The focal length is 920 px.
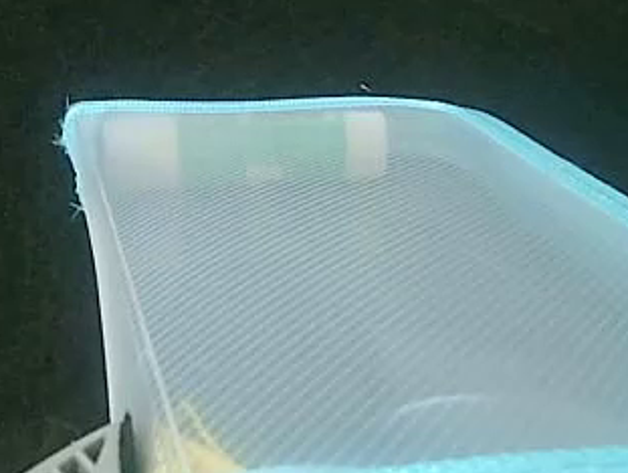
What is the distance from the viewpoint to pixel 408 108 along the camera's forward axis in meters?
0.304

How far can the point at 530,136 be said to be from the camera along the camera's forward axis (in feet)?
1.043

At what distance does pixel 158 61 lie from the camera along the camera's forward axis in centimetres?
31.5

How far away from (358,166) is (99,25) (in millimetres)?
105

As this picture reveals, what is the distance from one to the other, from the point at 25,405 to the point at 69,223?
0.058 metres

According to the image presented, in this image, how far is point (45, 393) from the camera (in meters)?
0.259

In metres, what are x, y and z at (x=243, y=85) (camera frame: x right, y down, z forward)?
(-0.024, -0.050, 0.312)

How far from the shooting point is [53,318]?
0.268m

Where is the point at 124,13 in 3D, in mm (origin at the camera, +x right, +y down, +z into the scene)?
(-66, -77, 321)

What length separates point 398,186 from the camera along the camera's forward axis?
0.934 ft

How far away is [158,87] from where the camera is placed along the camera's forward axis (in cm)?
30.7

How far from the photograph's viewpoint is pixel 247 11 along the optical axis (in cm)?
32.8

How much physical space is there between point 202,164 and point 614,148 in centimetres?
14.0

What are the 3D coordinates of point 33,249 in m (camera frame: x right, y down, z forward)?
(-0.086, 0.004, 0.277)

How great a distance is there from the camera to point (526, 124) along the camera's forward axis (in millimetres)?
320
